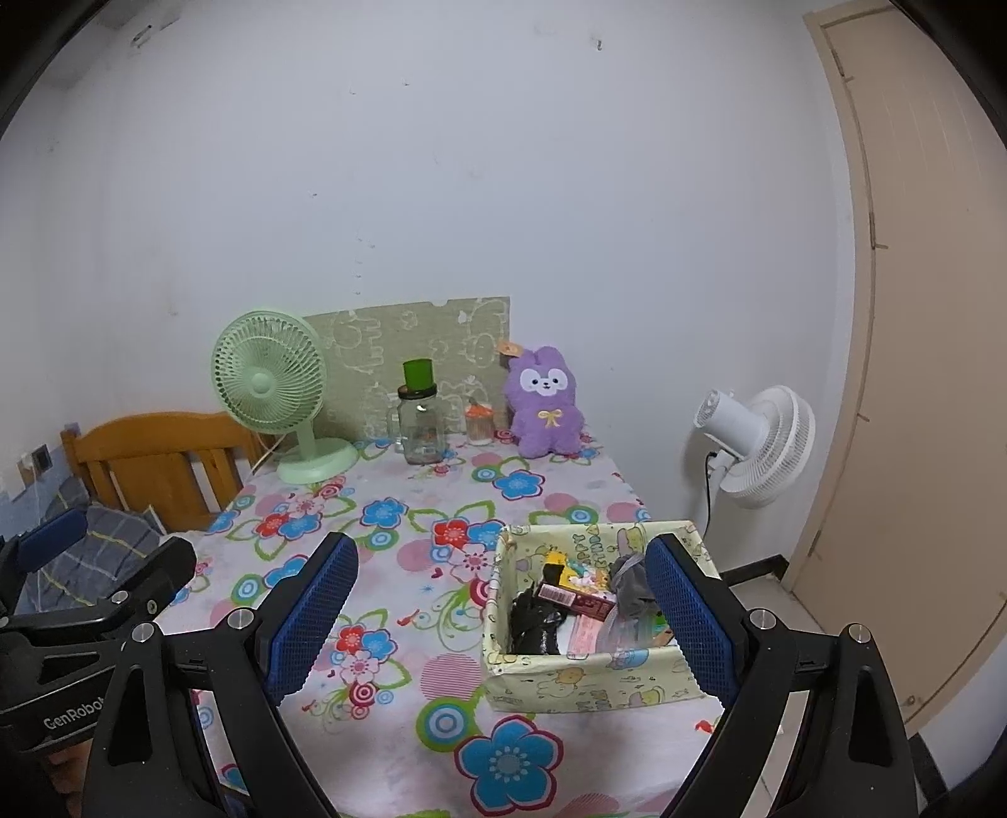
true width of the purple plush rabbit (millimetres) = 121
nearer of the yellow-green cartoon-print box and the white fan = yellow-green cartoon-print box
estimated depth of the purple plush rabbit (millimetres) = 721
